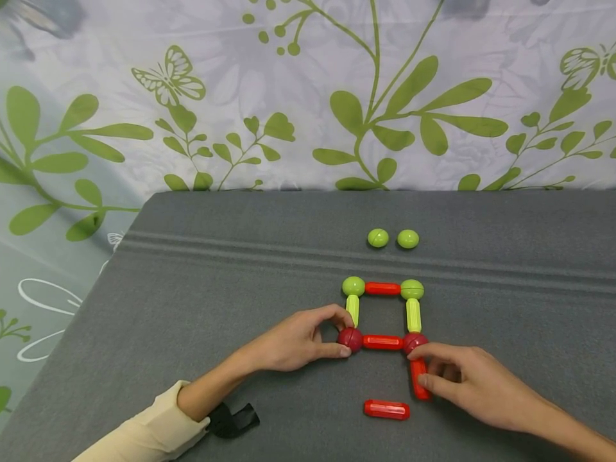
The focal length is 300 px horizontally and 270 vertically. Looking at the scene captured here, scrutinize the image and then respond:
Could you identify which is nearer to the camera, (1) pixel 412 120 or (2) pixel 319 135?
(1) pixel 412 120

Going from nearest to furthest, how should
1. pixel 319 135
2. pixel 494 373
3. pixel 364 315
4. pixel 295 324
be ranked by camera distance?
1. pixel 494 373
2. pixel 295 324
3. pixel 364 315
4. pixel 319 135

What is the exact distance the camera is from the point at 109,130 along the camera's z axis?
0.580m

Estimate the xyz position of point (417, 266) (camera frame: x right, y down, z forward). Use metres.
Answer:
(0.180, 0.064, 0.478)

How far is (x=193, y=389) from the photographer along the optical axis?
0.320m

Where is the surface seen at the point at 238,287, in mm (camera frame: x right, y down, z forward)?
(-111, 101, 499)

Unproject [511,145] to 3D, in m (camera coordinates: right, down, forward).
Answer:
(0.339, -0.158, 0.475)

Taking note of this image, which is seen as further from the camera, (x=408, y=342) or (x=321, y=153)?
(x=321, y=153)

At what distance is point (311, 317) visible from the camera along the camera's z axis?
1.229ft

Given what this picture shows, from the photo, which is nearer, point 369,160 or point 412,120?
point 412,120

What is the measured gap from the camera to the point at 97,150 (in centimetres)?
60.2

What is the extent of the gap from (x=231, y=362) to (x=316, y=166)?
400 mm

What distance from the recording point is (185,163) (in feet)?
2.075

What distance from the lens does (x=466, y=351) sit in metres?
0.314

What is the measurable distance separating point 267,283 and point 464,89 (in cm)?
43.6

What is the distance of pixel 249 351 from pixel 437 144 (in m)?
0.450

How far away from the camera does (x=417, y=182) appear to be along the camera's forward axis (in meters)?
0.578

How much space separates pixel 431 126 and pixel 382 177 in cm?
14.2

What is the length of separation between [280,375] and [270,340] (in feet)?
0.308

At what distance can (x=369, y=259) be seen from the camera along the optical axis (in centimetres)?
49.7

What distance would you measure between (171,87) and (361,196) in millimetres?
373

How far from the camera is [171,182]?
67.9cm

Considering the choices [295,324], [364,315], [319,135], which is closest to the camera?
[295,324]
